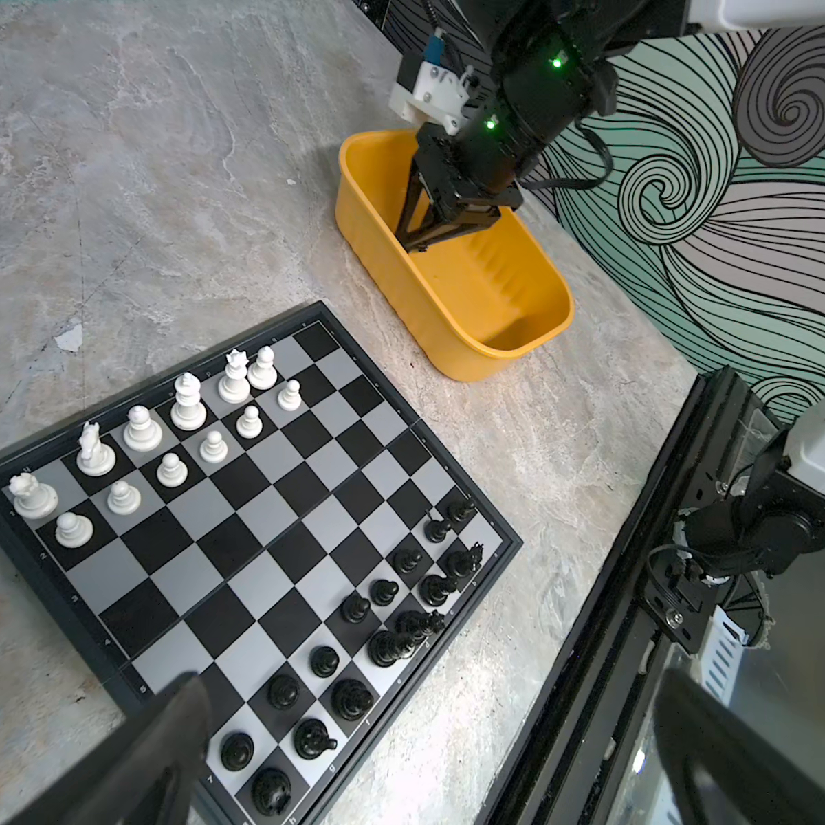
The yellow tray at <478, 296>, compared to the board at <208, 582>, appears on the right side in the image.
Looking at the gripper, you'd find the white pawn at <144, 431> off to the left in this shot.
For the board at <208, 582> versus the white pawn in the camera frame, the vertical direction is down.
